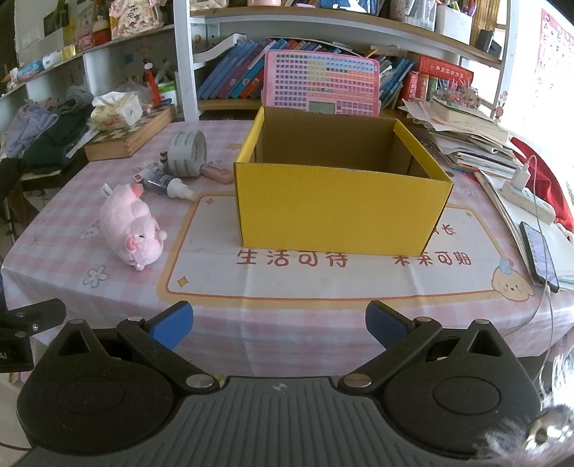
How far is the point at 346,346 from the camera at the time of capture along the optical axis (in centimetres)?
25.4

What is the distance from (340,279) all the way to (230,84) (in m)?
0.645

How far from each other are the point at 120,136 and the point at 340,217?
517 mm

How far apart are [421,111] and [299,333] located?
1.952 ft

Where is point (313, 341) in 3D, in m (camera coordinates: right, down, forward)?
(0.037, 0.101, 0.252)

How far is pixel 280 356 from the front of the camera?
0.892ft

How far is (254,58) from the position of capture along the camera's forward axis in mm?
599

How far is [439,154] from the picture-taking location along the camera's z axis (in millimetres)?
542

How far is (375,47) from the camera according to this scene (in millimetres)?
577

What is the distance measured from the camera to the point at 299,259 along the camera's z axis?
0.301 meters

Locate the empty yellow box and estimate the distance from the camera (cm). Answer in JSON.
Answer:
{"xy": [341, 211], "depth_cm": 26.5}

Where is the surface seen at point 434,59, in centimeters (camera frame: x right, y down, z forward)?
(46.3, -52.8, 54.0)

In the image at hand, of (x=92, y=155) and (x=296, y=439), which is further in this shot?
(x=92, y=155)

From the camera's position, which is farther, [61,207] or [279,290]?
[61,207]

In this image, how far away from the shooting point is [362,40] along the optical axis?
624 millimetres

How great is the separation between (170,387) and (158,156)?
548mm

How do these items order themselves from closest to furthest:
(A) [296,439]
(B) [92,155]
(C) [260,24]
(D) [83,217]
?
(A) [296,439]
(D) [83,217]
(B) [92,155]
(C) [260,24]

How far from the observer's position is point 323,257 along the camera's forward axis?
30.4 cm
